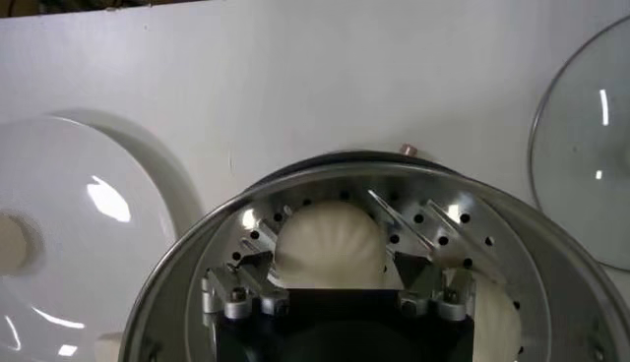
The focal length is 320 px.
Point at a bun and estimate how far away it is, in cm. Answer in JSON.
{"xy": [328, 243], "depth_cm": 22.7}
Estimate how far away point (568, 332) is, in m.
0.219
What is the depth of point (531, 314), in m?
0.235
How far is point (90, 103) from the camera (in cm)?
38.7
